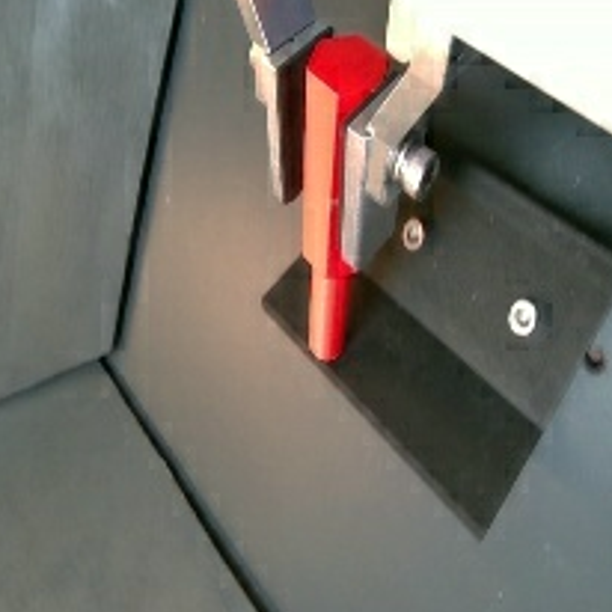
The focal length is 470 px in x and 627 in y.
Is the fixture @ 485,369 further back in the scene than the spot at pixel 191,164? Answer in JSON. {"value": false}
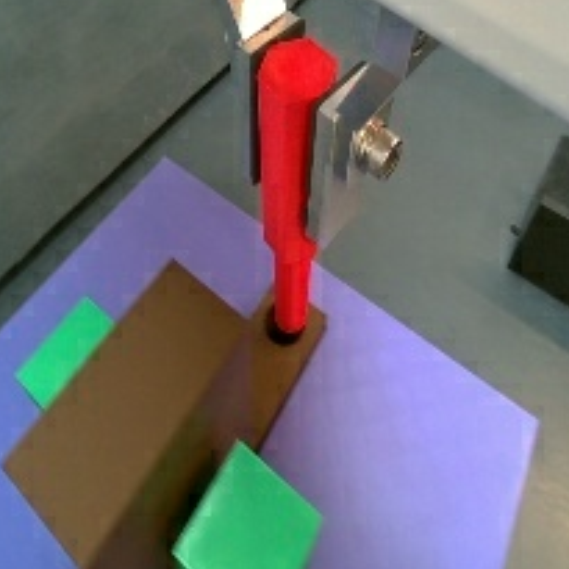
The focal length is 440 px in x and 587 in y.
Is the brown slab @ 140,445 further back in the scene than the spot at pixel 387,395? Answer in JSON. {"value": false}
